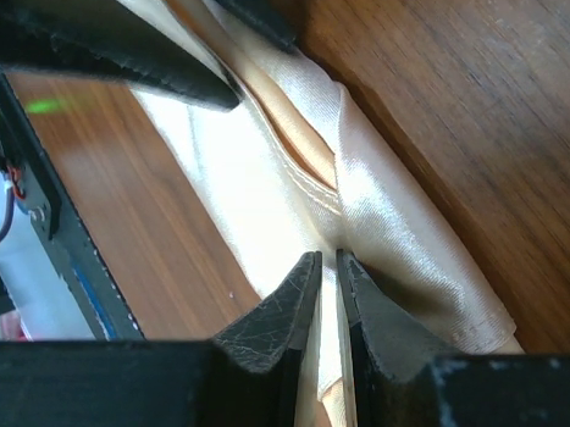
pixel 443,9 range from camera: 10.3 centimeters
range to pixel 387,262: 12.4 centimeters
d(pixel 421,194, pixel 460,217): 1.1 centimeters
